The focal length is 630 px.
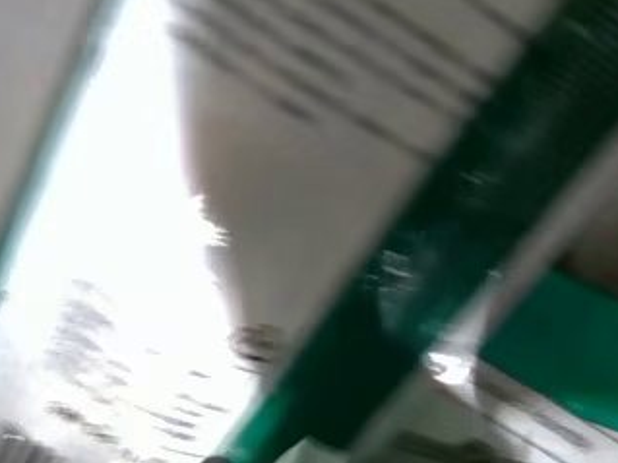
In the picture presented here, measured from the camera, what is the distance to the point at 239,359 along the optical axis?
0.106 meters

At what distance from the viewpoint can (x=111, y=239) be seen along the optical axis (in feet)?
0.331

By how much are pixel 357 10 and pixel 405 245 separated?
0.113 ft

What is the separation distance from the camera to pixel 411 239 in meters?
0.096

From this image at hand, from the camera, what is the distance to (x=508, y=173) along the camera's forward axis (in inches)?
3.58

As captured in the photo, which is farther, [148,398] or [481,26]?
[148,398]

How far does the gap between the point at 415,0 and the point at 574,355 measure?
0.061 metres

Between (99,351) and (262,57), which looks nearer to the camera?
(262,57)

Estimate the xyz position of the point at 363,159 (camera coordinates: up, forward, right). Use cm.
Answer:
(1.0, 9.2, 0.8)

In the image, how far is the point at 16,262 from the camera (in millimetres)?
105

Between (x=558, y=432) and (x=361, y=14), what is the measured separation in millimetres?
77

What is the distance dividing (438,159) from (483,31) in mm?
18

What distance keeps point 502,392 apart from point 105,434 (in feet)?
0.236

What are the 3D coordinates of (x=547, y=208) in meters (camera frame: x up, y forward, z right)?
(0.003, 0.092, 0.036)

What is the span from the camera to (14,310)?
0.108 metres

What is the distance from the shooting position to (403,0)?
0.085m

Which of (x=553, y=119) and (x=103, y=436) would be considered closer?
(x=553, y=119)

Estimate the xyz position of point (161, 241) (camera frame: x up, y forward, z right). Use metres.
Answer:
(-0.002, 0.100, -0.023)

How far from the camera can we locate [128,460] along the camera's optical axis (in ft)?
0.384

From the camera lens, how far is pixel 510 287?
0.097 m

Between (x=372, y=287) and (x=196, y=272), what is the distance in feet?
0.092
